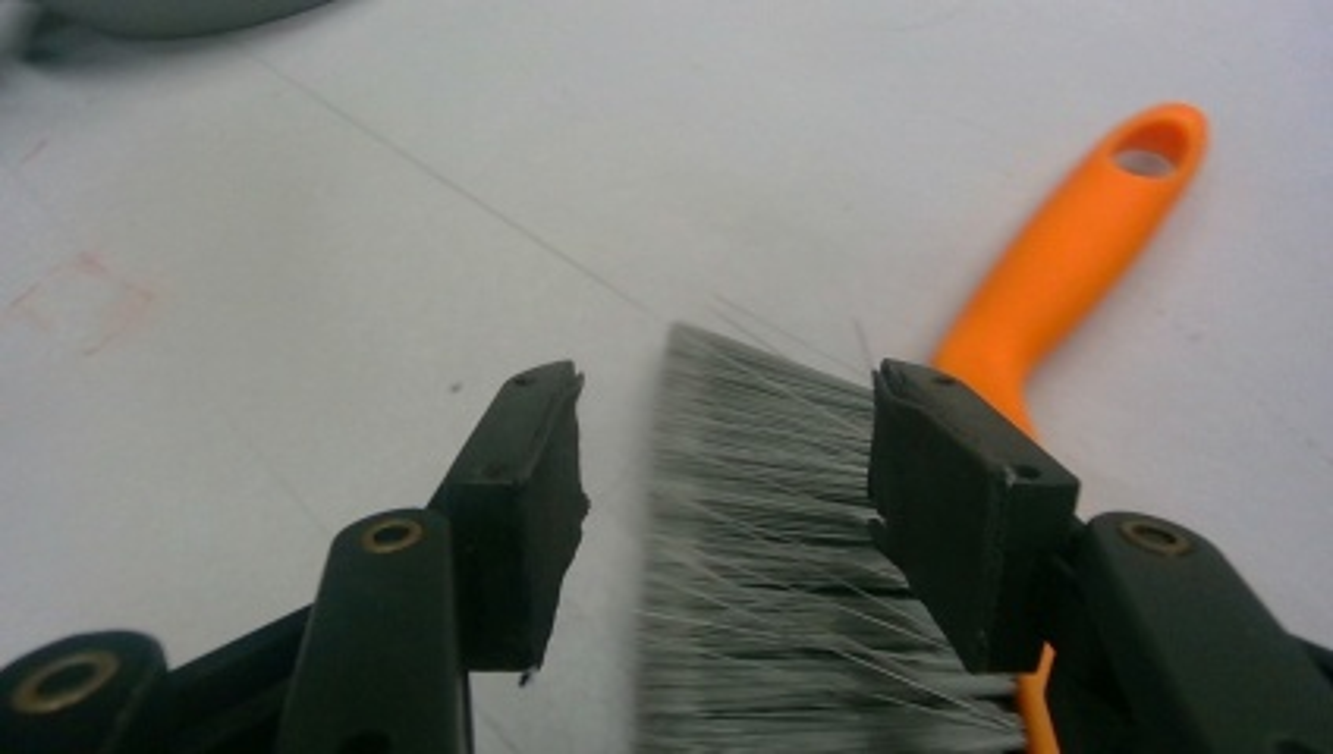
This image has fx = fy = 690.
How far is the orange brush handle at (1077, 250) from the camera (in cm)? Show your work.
True span ≈ 2.5 cm
Edges: (1029, 220), (1118, 275)
Apparent span = √((1118 − 1029)² + (275 − 220)²) = 105 px
Depth = focal length × true span ÷ apparent span = 690 × 2.5 ÷ 105 = 16.4 cm
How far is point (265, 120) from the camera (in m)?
0.244
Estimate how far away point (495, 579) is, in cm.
7.2
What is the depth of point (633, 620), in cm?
14.0
